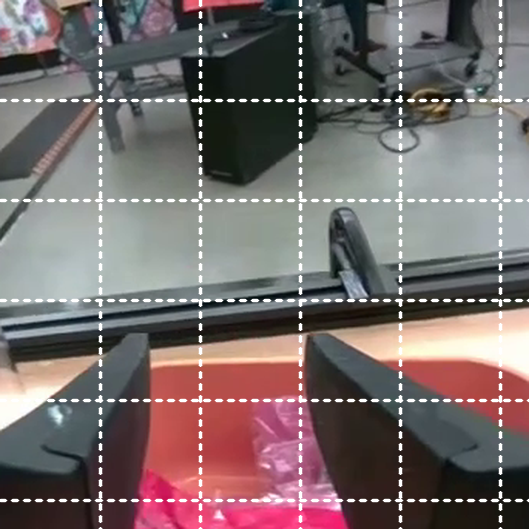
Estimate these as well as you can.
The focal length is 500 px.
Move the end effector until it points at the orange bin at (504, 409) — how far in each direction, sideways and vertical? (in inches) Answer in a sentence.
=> In the plane at right angles to the fingers, the tool must move to align with the orange bin at (504, 409) by 4 inches to the right and 2 inches down.
